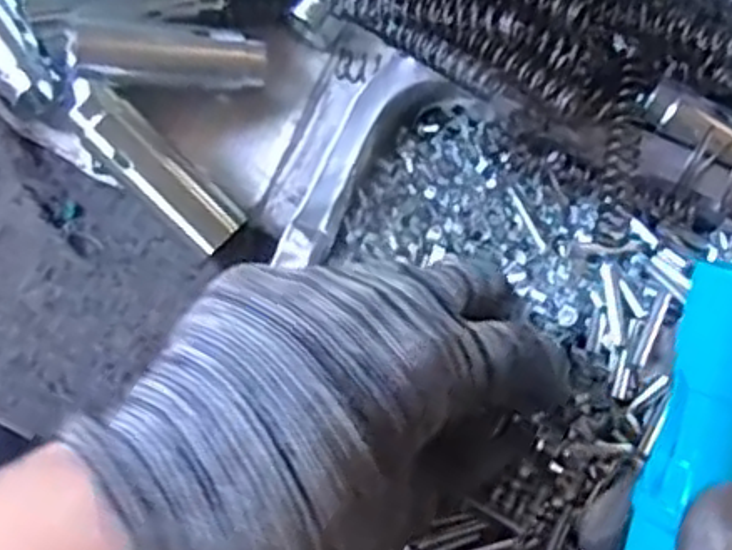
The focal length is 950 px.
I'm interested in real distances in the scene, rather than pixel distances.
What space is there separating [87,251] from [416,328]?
17.2 centimetres

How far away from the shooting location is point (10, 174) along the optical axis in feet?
1.249

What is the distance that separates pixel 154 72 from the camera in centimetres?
36.4

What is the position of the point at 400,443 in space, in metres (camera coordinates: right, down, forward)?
(0.010, 0.044, 0.250)

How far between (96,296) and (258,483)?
0.526 ft

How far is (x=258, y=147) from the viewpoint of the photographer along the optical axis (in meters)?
0.382

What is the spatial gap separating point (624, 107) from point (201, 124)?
16.6 centimetres

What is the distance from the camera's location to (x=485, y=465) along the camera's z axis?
1.013 ft

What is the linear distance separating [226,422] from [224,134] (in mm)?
170

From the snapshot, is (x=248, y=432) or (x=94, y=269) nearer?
(x=248, y=432)

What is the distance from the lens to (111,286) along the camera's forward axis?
373 millimetres

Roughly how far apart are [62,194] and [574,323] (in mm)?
200

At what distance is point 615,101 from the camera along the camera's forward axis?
0.324m

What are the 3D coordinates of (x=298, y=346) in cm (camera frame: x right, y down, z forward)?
(-1.7, 1.9, 25.3)

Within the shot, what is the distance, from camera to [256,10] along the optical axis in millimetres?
385

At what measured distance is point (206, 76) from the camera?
14.49 inches

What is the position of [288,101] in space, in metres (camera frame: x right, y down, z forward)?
(-0.030, -0.069, 0.383)

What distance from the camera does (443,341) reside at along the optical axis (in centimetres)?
25.0

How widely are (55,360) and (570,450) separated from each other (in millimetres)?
194
